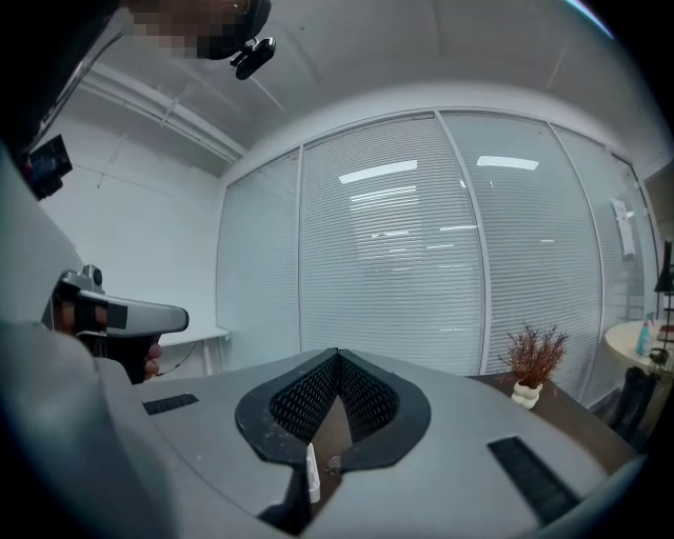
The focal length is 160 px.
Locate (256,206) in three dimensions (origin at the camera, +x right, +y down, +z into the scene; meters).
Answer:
(-0.715, -0.553, 1.256)

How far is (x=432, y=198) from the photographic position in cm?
76.2

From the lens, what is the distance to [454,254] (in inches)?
27.84

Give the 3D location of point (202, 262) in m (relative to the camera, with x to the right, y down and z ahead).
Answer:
(-1.380, -0.073, 1.340)

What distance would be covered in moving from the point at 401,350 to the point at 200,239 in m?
1.992

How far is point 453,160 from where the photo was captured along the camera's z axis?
28.22 inches

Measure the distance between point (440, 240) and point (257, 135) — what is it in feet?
6.987

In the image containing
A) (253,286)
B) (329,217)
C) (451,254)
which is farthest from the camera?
(253,286)

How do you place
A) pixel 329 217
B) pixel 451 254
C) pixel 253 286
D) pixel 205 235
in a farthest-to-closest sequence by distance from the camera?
1. pixel 205 235
2. pixel 253 286
3. pixel 329 217
4. pixel 451 254

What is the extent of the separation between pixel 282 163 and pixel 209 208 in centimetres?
101.0

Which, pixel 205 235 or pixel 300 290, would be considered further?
pixel 205 235

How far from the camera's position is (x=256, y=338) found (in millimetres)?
1160

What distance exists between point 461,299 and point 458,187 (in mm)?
610

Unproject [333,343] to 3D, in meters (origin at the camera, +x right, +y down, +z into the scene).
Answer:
(-0.029, 0.448, 0.913)

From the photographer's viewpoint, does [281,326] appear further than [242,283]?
No

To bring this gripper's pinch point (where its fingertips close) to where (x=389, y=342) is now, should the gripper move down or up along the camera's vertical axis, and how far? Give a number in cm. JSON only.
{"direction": "down", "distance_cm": 34.0}

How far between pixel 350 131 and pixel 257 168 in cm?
92.8

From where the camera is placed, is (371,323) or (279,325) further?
(279,325)

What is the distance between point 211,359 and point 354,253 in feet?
5.808

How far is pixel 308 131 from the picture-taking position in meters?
1.125

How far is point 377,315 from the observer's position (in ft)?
2.730

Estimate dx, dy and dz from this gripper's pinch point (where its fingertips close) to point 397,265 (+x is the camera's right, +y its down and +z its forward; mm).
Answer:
(322, -74, 708)

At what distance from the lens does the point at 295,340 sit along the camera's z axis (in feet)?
3.348

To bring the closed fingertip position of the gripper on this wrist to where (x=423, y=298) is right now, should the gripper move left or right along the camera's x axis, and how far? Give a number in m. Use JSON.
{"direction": "right", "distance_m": 0.445}

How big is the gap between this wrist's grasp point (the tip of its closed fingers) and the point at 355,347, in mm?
858

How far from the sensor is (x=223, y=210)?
1.455 m

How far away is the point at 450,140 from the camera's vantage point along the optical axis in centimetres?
71.6
